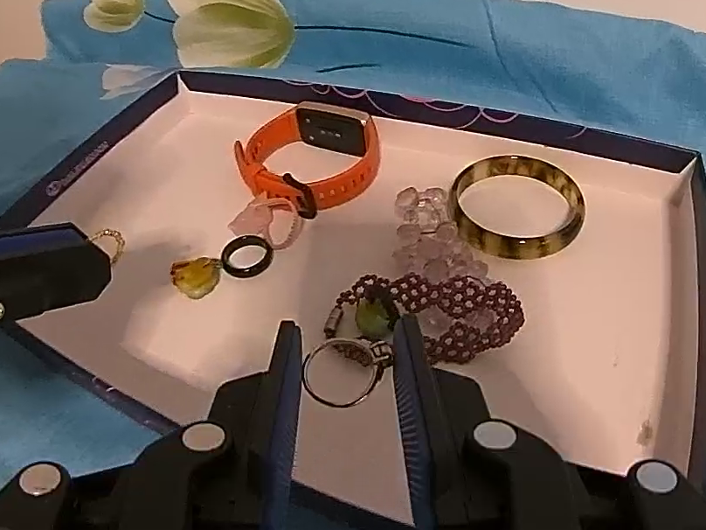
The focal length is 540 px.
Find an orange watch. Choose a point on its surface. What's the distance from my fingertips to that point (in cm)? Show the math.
Where the fingertips would meet: at (347, 352), depth ≈ 12.9 cm
Orange watch: at (323, 126), depth ≈ 27.1 cm
Ahead = object depth − fingertip depth = 27.1 − 12.9 = 14.2 cm
Right of the fingertips ≈ -1.1 cm
Down from the fingertips ≈ -7.6 cm
Distance = √(ahead² + right² + down²) = √(14.2² + (-1.1)² + (-7.6)²) = 16.1 cm
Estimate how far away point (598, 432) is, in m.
0.150
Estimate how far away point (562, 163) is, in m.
0.237
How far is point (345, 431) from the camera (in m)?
0.164
